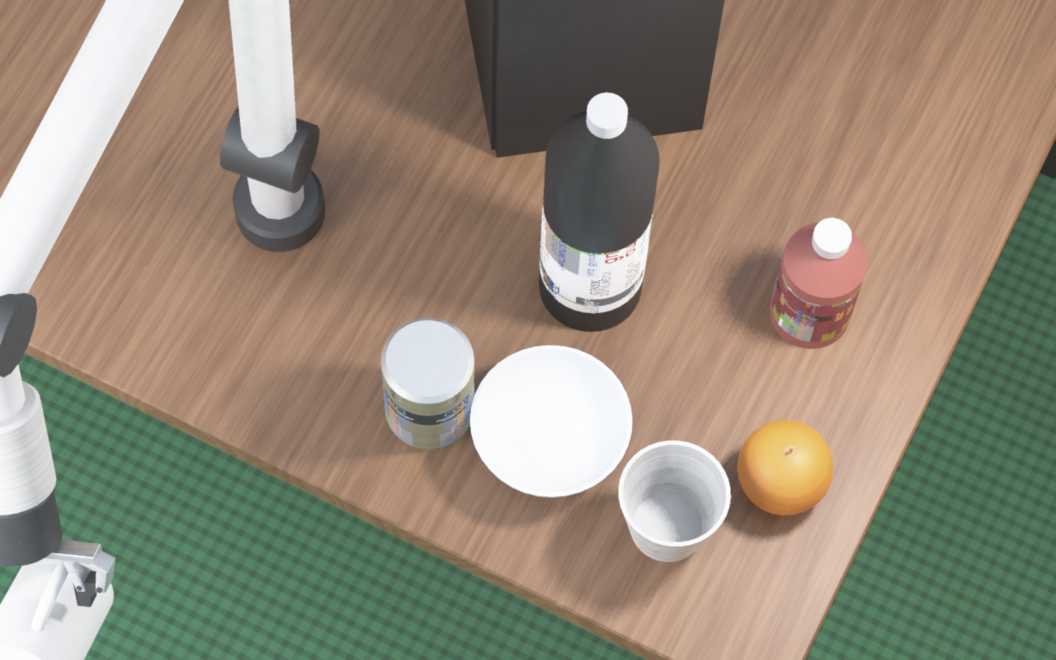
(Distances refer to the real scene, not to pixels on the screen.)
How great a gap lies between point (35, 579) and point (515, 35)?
56.8 centimetres

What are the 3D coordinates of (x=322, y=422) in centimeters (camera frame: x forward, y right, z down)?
(212.7, -17.1, 7.7)

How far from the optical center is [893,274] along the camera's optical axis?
2191mm

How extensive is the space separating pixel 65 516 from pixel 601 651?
59.3cm

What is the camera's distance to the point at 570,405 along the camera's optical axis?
6.994 feet

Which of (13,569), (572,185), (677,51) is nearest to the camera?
(572,185)

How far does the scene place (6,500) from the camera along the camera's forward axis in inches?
69.74

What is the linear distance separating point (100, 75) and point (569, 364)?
56.3 cm

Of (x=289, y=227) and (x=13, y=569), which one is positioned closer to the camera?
(x=289, y=227)

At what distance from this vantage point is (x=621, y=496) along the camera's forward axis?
2022 mm

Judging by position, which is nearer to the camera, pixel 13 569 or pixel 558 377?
pixel 558 377

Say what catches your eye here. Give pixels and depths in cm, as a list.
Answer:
- bottle (596, 215): 195.9 cm

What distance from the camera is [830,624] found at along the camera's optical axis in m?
2.72

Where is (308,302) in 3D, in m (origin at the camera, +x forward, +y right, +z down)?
(2.170, -0.186, -0.023)

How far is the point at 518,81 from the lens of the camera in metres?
2.11

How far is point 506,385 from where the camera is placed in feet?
6.95

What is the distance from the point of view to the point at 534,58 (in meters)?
2.08

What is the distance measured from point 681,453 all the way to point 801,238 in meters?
0.20
